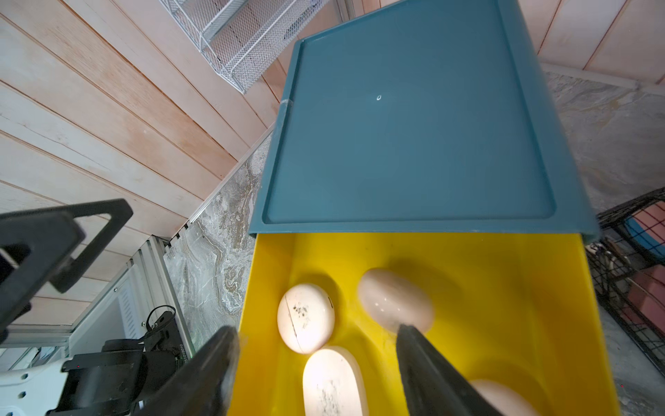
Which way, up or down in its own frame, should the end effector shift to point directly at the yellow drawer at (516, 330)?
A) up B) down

B)

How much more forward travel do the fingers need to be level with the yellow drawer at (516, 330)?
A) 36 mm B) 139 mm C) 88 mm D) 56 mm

A)

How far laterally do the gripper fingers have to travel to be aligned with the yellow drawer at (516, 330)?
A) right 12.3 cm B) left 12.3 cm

A)

